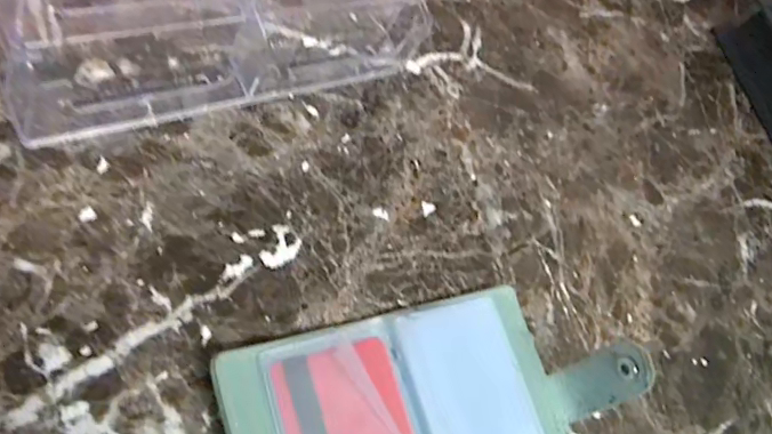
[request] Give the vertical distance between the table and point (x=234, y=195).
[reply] 0.000 m.
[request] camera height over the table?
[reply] 0.262 m.
